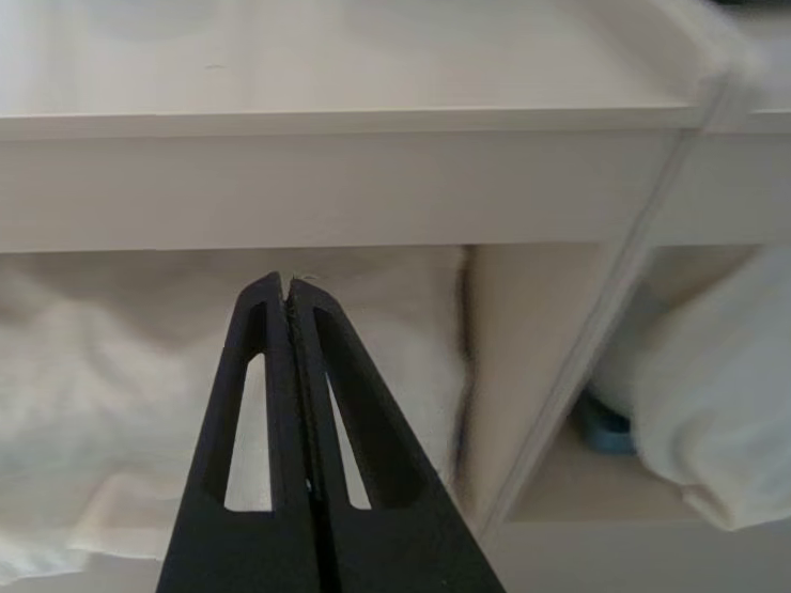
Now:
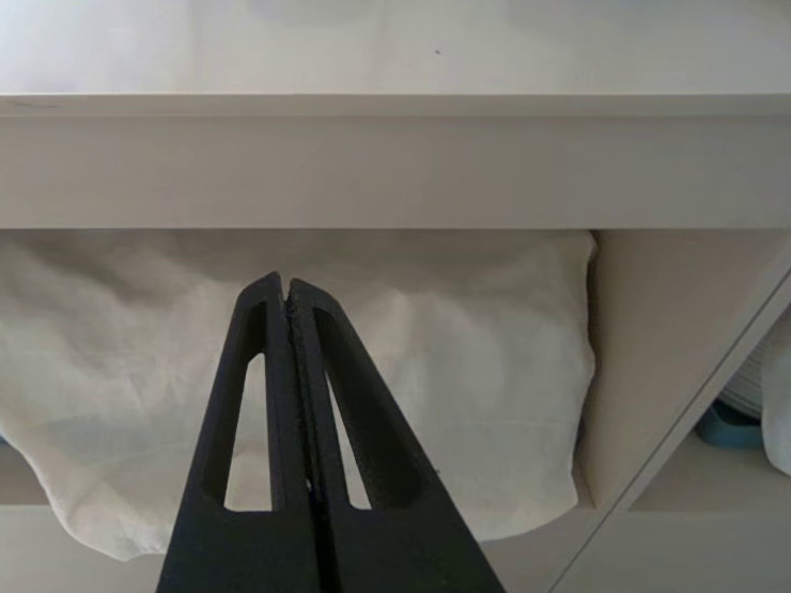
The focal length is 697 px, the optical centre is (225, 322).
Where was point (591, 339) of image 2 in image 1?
[465, 348]
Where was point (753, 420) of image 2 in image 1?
[628, 427]
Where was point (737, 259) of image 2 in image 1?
[567, 271]
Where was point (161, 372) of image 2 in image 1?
[26, 393]
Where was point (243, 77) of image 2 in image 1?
[16, 98]
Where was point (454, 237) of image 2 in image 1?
[321, 249]
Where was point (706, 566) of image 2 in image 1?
[594, 573]
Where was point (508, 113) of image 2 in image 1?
[286, 132]
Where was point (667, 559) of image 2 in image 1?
[555, 567]
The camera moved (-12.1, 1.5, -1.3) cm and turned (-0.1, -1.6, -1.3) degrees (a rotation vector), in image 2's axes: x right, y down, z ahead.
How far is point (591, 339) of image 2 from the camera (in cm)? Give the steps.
In image 1: (465, 348)
Lens distortion: small
With the camera's turn undone = (465, 348) rotated by (0.1, 1.6, 1.3) degrees = (486, 353)
Parallax in x = 486 - 591 = -105 px
Pixels from centre = 486 - 225 = 261 px
Depth = (focal length * move right - pixels from centre * move ahead) / parallax = (697 * (-12.1) - 261 * (-1.3)) / (-105) = (-8433.7 - (-339.3)) / (-105) = -8094.4 / (-105) = 77.1 cm
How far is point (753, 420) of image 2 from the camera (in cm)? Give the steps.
In image 1: (628, 427)
Lens distortion: small
With the camera's turn undone = (628, 427) rotated by (0.1, 1.6, 1.3) degrees = (652, 437)
Parallax in x = 652 - 753 = -101 px
Pixels from centre = 652 - 225 = 427 px
Depth = (focal length * move right - pixels from centre * move ahead) / parallax = (697 * (-12.1) - 427 * (-1.3)) / (-101) = (-8433.7 - (-555.1)) / (-101) = -7878.6 / (-101) = 78.0 cm
